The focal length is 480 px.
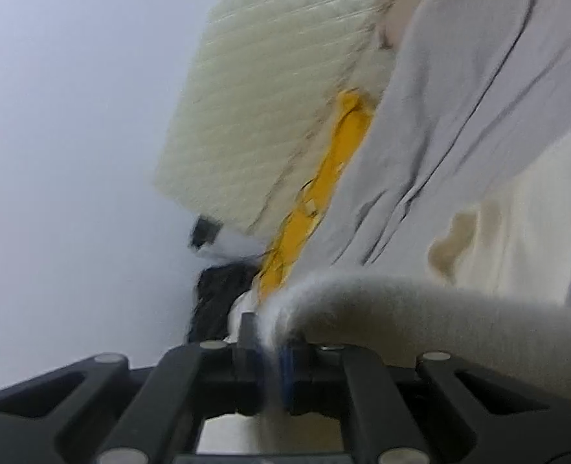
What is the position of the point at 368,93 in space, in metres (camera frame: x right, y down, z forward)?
(0.203, -0.335, 1.113)

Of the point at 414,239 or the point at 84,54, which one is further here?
the point at 84,54

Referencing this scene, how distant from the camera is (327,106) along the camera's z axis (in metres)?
1.163

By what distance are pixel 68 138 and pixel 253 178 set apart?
616mm

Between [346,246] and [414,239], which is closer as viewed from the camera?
[414,239]

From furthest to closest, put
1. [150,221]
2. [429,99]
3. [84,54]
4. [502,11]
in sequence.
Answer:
1. [150,221]
2. [84,54]
3. [429,99]
4. [502,11]

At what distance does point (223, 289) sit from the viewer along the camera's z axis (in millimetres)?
1619

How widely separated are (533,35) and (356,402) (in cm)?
64.4

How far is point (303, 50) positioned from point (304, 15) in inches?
3.46

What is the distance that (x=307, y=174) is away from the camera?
50.97 inches

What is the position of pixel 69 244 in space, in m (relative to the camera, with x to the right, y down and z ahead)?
(-0.779, 0.053, 1.603)

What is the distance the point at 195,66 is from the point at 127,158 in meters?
0.416

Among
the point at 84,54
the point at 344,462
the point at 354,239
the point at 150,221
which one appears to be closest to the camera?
the point at 344,462

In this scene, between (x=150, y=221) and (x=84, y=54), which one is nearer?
(x=84, y=54)

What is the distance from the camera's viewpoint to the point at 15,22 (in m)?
1.162

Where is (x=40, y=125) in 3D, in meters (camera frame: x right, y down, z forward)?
(-0.787, -0.335, 1.362)

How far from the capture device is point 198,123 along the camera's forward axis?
126.1 cm

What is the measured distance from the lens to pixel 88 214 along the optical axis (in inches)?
60.68

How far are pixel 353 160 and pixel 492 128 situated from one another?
338 millimetres

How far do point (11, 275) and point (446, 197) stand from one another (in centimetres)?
149.3

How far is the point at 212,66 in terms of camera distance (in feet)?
3.776

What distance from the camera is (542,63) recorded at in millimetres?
509

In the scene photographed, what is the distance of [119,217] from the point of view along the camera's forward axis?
154.0 centimetres
